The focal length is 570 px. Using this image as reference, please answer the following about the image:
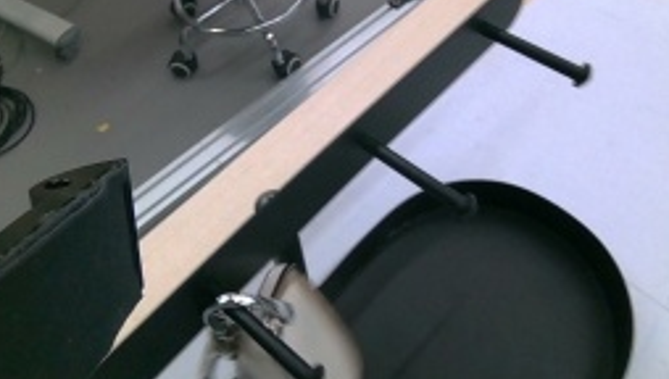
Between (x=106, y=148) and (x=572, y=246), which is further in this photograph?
(x=106, y=148)

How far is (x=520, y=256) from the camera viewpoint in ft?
1.147

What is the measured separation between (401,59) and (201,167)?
792 mm

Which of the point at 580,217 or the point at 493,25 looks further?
the point at 580,217

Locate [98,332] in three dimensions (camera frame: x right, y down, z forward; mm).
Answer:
(-33, 20, 83)

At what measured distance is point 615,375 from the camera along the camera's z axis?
11.93 inches

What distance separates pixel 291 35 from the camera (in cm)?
135.8

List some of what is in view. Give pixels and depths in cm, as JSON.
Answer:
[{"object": "small padlock", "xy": [304, 377], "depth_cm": 14.5}, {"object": "key rack", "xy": [348, 153], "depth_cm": 18.2}]

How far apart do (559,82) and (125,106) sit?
1089 millimetres

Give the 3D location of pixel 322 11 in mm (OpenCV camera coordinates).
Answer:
(-29, -435, 1374)

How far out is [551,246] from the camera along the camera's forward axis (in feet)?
1.148

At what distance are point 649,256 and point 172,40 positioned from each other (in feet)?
4.131

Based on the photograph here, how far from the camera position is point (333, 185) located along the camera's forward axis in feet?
0.609

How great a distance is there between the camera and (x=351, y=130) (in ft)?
0.577

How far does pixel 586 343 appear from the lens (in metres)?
0.320

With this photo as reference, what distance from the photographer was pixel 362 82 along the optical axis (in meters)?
0.457

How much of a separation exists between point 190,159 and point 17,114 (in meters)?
0.445

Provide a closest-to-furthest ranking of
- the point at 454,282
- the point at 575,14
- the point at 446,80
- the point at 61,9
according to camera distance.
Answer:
1. the point at 446,80
2. the point at 454,282
3. the point at 575,14
4. the point at 61,9
